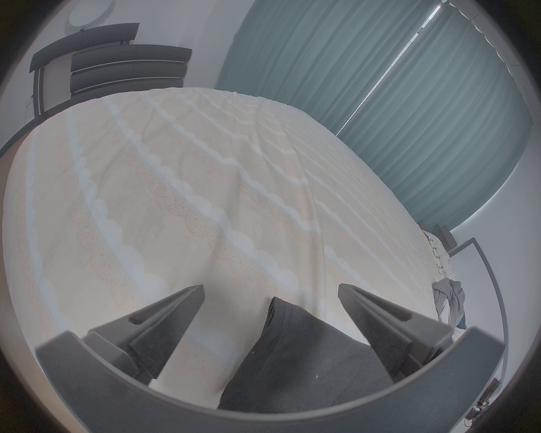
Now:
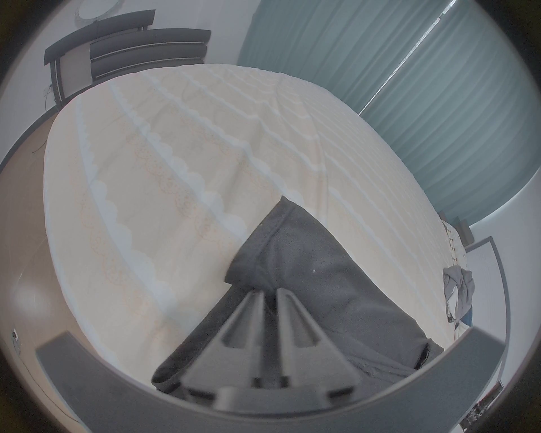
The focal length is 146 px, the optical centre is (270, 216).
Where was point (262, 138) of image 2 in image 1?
[241, 195]
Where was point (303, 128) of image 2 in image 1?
[288, 168]
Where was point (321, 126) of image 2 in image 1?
[306, 160]
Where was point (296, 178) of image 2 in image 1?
[287, 249]
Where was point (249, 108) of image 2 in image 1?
[225, 148]
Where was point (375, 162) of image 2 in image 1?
[361, 193]
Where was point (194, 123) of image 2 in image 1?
[152, 180]
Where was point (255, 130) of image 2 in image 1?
[232, 183]
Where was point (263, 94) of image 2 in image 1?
[242, 126]
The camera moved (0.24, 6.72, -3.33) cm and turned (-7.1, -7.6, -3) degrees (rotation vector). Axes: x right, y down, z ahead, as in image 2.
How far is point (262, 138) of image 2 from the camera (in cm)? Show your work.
Same point in image 1: (241, 195)
Lens distortion: too large to triangulate
Depth ≈ 19.4 cm
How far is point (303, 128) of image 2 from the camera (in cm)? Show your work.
Same point in image 1: (288, 168)
Lens distortion: too large to triangulate
Depth ≈ 26.8 cm
